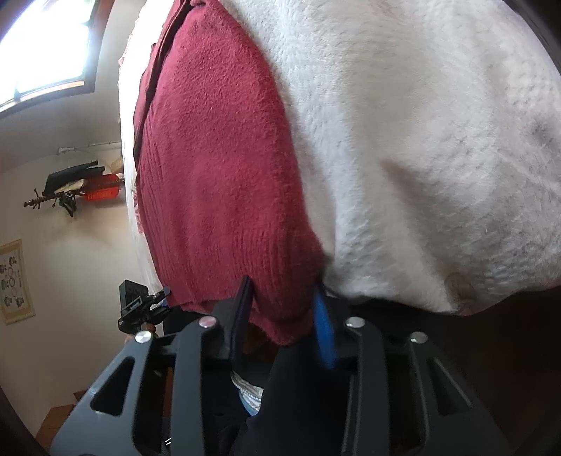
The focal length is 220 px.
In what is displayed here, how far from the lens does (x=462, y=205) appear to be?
56mm

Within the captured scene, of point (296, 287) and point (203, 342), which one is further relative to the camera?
point (296, 287)

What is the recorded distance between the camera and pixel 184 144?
204mm

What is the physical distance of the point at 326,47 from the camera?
0.074m

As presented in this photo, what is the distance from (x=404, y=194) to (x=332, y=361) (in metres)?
0.067

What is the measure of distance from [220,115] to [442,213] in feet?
0.509

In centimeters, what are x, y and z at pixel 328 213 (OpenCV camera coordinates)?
(2.1, -0.8, 9.6)

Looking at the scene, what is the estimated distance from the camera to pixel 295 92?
0.094 m

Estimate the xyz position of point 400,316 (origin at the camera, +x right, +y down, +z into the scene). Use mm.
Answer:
(58, 42, 87)

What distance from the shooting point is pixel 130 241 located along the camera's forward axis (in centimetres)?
217.8

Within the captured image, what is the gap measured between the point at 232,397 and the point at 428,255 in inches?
19.70

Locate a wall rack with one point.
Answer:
(77, 189)

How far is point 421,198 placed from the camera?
0.220 feet

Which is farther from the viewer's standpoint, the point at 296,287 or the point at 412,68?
the point at 296,287

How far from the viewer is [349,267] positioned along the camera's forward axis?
0.091 meters

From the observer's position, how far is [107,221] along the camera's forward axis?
6.616ft

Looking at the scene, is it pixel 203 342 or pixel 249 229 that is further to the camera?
pixel 249 229

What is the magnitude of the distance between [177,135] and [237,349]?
23.7 cm
